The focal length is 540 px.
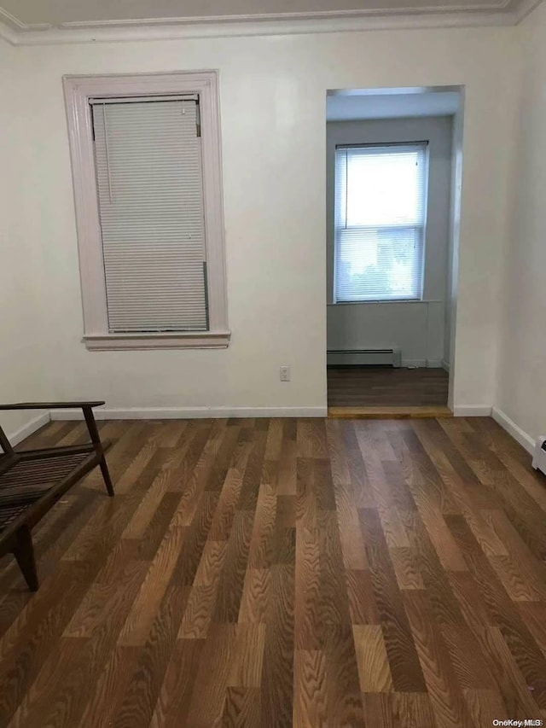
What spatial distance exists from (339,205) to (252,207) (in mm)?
2231

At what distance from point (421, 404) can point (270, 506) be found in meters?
2.17

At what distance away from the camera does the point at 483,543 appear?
238 cm

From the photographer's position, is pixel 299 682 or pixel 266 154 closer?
pixel 299 682

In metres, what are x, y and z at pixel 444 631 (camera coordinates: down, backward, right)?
(0.92, -1.85, 0.59)

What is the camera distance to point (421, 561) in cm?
226

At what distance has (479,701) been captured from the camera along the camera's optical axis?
1.56m

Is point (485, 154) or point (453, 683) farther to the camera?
point (485, 154)

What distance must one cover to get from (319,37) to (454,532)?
10.8 ft

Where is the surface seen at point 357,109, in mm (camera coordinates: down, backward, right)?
(-2497, -5258, 834)

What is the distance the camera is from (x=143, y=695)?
161 cm

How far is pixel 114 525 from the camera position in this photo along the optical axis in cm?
262

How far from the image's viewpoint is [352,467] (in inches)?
127

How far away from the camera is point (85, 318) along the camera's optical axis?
13.5 ft

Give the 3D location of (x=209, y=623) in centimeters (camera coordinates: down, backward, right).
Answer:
(93, -192, -23)

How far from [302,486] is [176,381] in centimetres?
163

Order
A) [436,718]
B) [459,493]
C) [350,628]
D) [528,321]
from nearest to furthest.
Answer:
[436,718]
[350,628]
[459,493]
[528,321]

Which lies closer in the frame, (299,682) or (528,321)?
(299,682)

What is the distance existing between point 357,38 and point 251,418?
2818mm

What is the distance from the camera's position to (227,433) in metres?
3.88

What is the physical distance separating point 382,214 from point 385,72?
2.24m

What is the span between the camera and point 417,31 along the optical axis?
12.0 feet

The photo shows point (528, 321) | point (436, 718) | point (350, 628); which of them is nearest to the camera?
point (436, 718)
